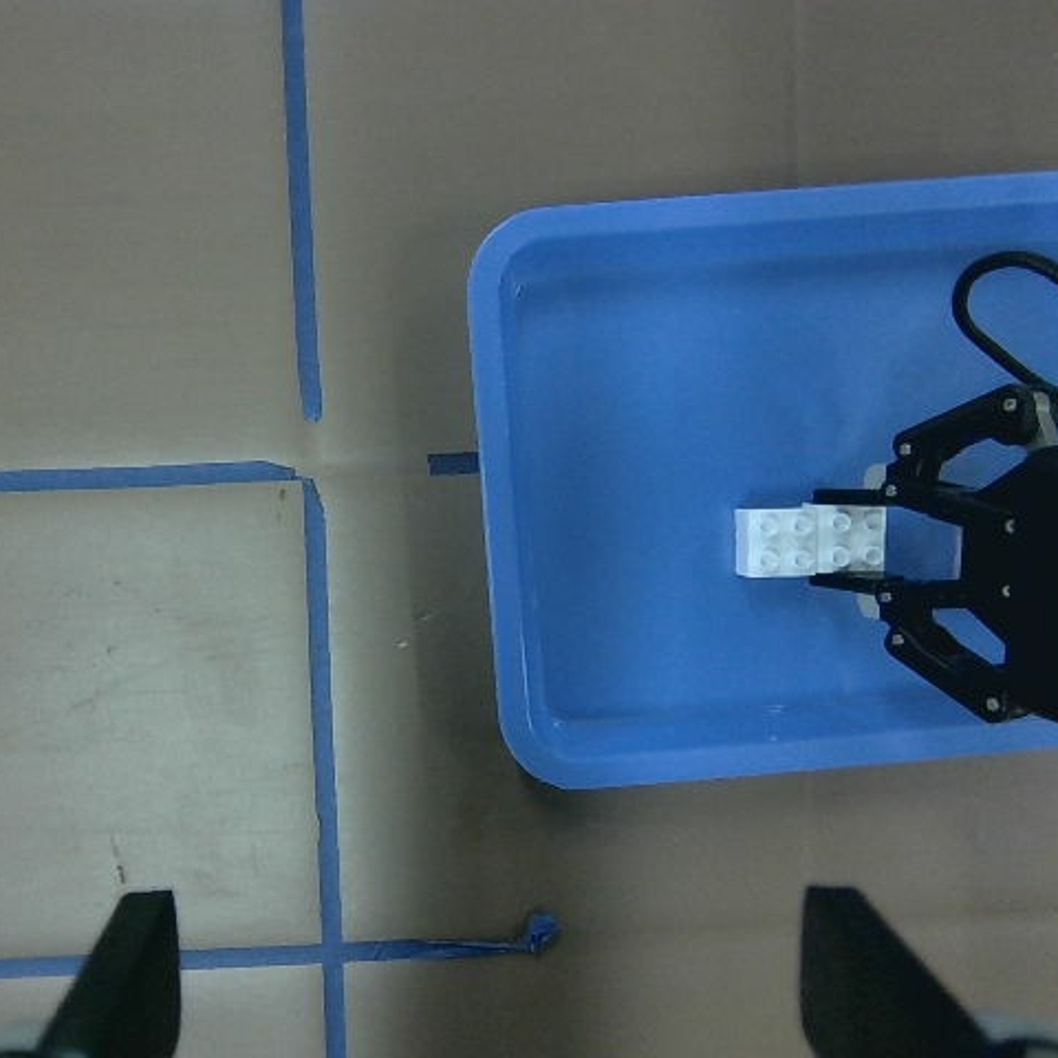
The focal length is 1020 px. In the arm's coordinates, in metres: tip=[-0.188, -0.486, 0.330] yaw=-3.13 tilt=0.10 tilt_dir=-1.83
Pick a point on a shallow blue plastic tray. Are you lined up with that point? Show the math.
Shallow blue plastic tray: at (691, 358)
Where the gripper would land: (428, 641)
Gap right in the picture: about 0.130 m
Gap up in the picture: about 0.136 m
Picture right, in the arm's axes = (cos(yaw), sin(yaw)) = (cos(-3.13), sin(-3.13)) = (-1.000, -0.012)
Picture up, in the arm's axes = (-sin(yaw), cos(yaw)) = (0.012, -1.000)
Move = gap right * picture right + gap up * picture up = 0.130 * (-1.000, -0.012) + 0.136 * (0.012, -1.000) = (-0.128, -0.138) m
Goal = tip + move = (-0.188, -0.486) + (-0.128, -0.138) = (-0.316, -0.624) m
Distance to move = sqrt((-0.128)^2 + (-0.138)^2) = 0.188 m
Lined up (within 0.02 m)? 0.188 >= 0.02, so no
